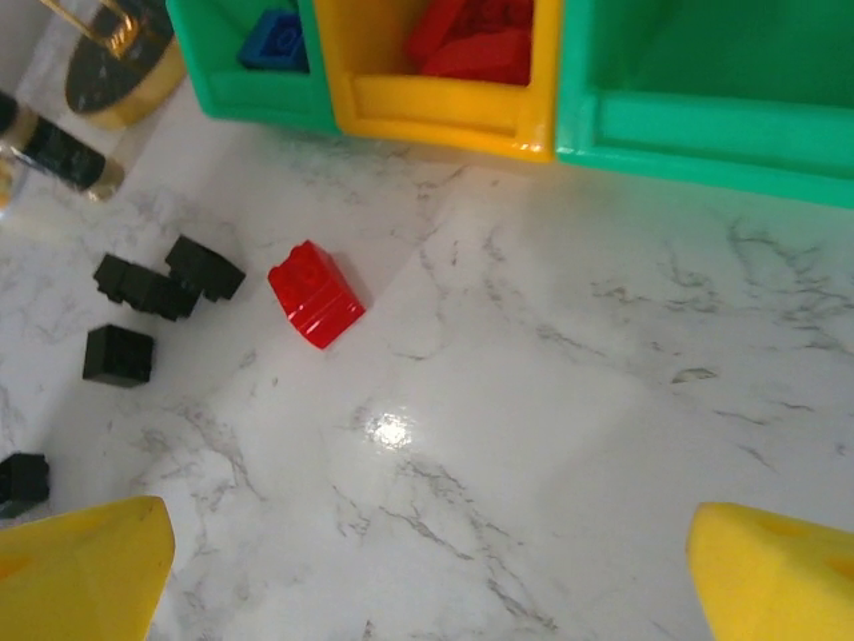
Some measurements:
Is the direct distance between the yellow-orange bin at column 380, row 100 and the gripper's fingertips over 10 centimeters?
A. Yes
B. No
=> A
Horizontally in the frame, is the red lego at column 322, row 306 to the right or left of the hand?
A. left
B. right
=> A
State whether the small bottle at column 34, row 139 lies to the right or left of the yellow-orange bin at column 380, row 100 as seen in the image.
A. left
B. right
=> A
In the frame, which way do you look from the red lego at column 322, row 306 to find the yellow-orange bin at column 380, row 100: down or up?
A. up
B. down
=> A
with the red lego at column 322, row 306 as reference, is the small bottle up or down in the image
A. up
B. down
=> A
